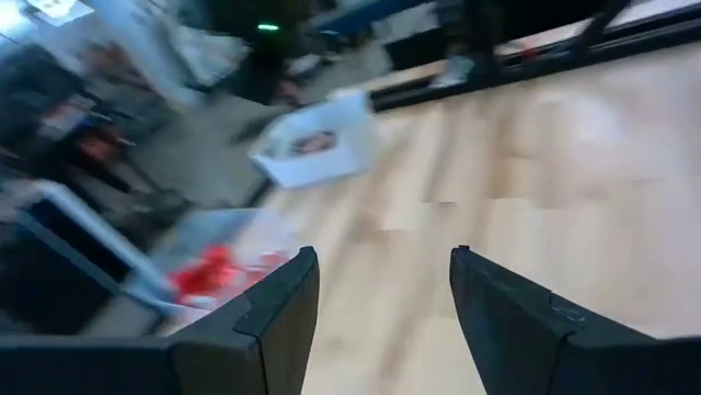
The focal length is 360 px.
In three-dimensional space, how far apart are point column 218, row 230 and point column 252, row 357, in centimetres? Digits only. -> 53.1
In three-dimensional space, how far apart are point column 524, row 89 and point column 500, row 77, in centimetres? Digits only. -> 5.3
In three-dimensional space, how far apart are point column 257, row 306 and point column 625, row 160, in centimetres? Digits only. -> 42.9
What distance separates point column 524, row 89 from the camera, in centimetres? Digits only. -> 55.5
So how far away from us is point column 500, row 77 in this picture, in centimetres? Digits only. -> 59.0
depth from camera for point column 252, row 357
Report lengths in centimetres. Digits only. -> 5.6
